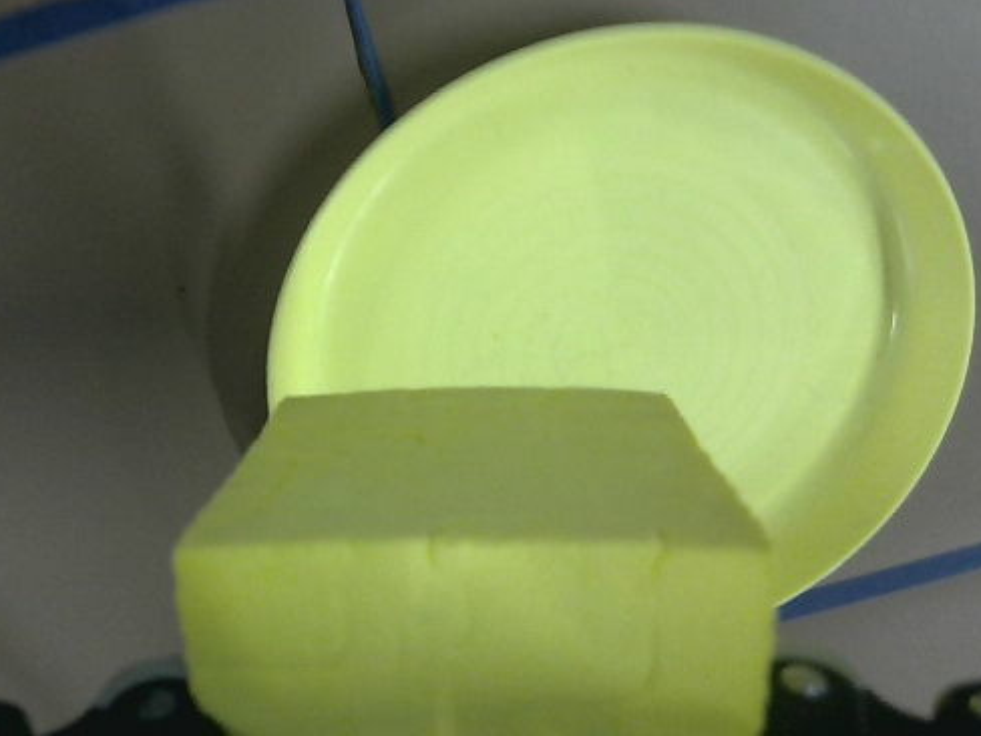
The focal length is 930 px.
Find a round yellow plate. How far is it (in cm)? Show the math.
Location: (656, 276)
Edge pixels: (361, 160), (960, 388)
Span in pixels = √((960 - 361)² + (388 - 160)²) = 641 px
Physical span ≈ 18.7 cm
Depth = focal length × physical span / span in pixels = 930 × 18.7 / 641 = 27.1 cm
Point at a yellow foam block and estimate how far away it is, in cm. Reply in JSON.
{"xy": [477, 576], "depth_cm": 10.6}
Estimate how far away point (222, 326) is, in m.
0.266
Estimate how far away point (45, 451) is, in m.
0.276
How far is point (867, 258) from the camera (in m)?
0.268
